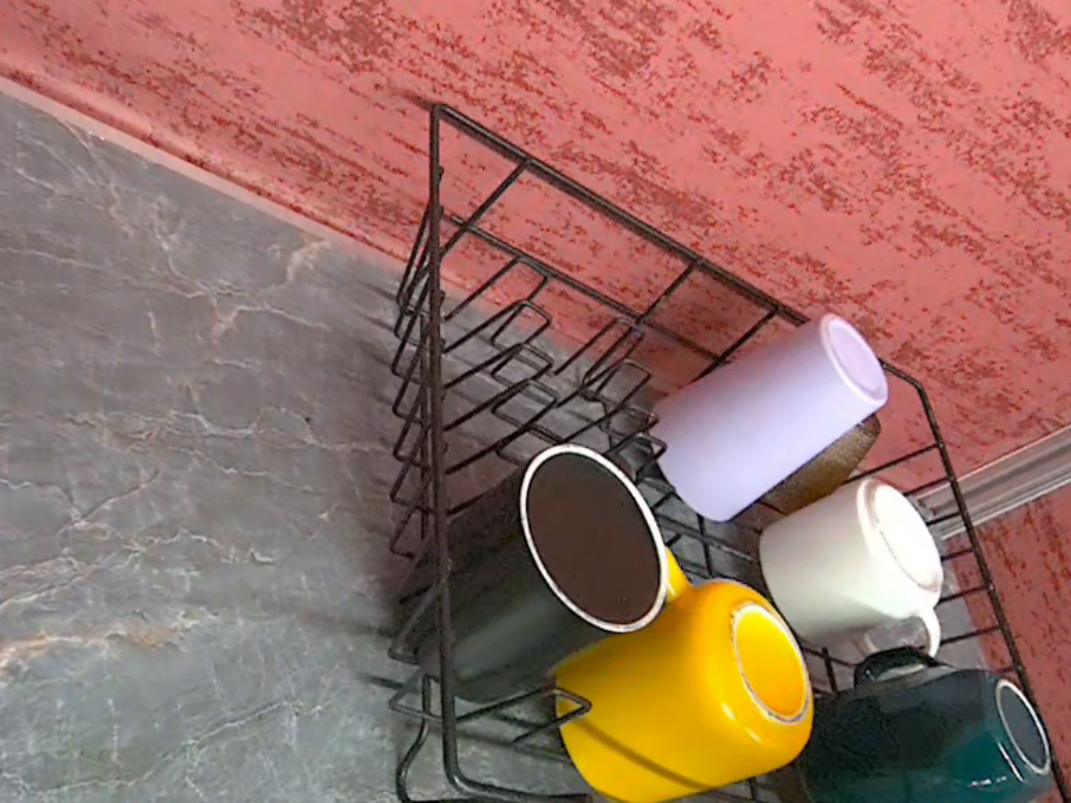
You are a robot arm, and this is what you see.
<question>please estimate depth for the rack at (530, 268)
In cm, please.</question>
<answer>That's 62.1 cm.</answer>
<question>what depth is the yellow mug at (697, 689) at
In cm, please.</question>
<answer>40.5 cm from the camera.</answer>
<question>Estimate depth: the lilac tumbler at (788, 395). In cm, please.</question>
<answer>It's roughly 56.4 cm from the lens.</answer>
